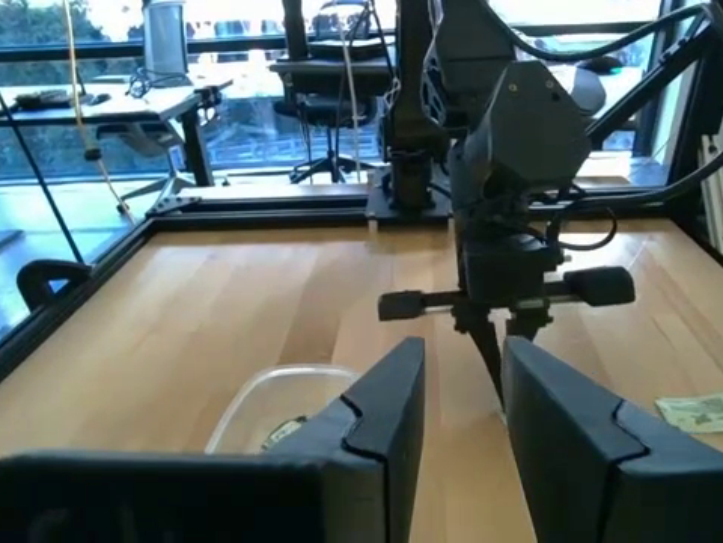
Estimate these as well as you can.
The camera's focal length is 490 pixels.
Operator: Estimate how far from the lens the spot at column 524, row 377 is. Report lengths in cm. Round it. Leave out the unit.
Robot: 8
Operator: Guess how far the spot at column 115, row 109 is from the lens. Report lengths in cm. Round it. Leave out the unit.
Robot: 196
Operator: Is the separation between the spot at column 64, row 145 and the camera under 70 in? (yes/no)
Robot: no
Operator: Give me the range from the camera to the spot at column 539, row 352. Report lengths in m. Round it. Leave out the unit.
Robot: 0.09
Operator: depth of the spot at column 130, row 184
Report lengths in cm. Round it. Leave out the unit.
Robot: 338
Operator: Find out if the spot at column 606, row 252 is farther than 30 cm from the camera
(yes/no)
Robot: yes
